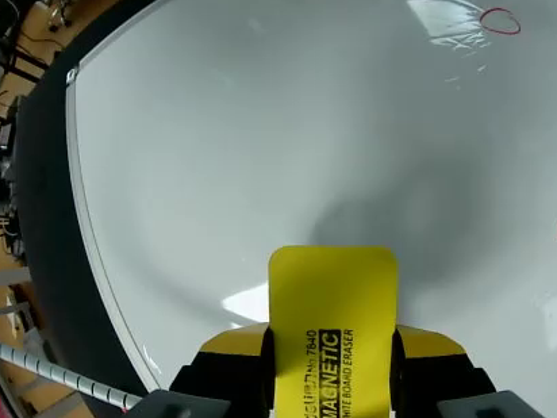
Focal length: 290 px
How much more distant than the light yellow eraser at pixel [333, 309] is the spot at [145, 367]? Tell me briefly.
Depth difference is 9.6 cm.

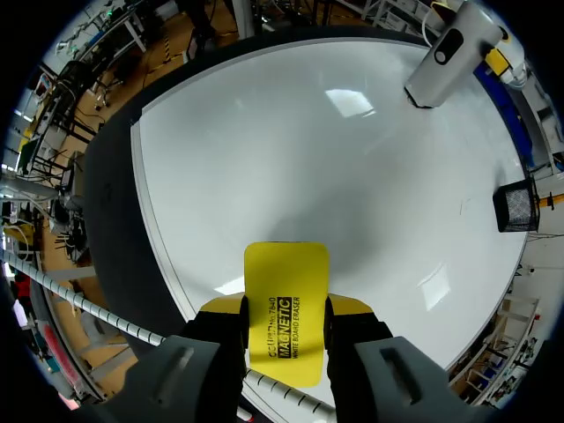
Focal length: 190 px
How much more distant than the yellow eraser at pixel [286, 274] is the spot at [398, 163]? Tell me briefly.
Depth difference is 6.9 cm.

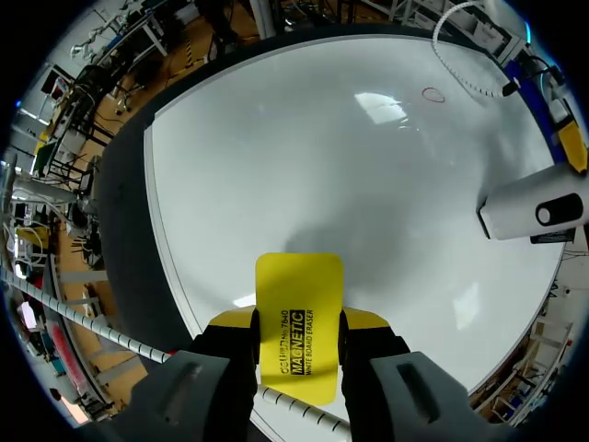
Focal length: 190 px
How much more distant than the yellow eraser at pixel [298, 285] is the spot at [279, 77]? Tell me briefly.
Depth difference is 8.6 cm.

